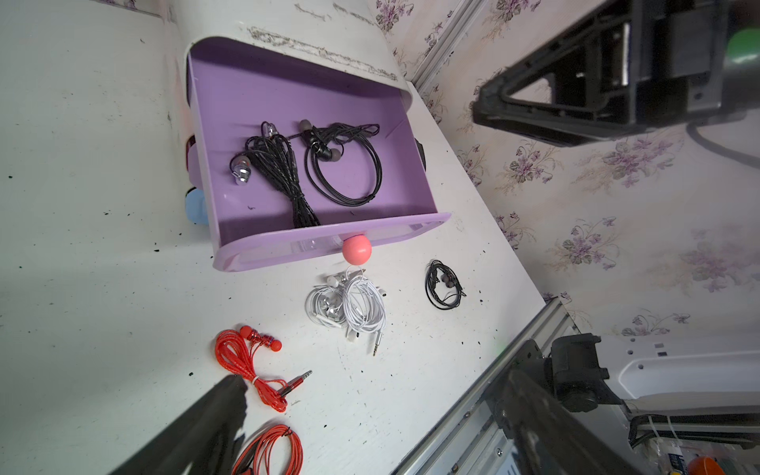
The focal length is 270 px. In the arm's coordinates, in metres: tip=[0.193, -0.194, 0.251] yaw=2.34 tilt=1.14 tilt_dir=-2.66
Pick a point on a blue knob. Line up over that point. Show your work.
Blue knob: at (195, 208)
Where the gripper would land: (249, 410)
Gap right in the image ~ -0.105 m
Gap up in the image ~ 0.169 m
Image right, in the arm's axes = (cos(yaw), sin(yaw)) = (cos(2.34), sin(2.34)) = (-0.696, 0.718)
Image up, in the arm's axes = (-sin(yaw), cos(yaw)) = (-0.718, -0.696)
Move = gap right * image right + gap up * image up = -0.105 * (-0.696, 0.718) + 0.169 * (-0.718, -0.696) = (-0.048, -0.193) m
New position = tip + move = (0.193, -0.194) + (-0.048, -0.193) = (0.145, -0.387) m
Distance to move = sqrt((-0.048)**2 + (-0.193)**2) = 0.199 m
Lined up before moving (within 0.02 m)? 0.199 >= 0.02, so no
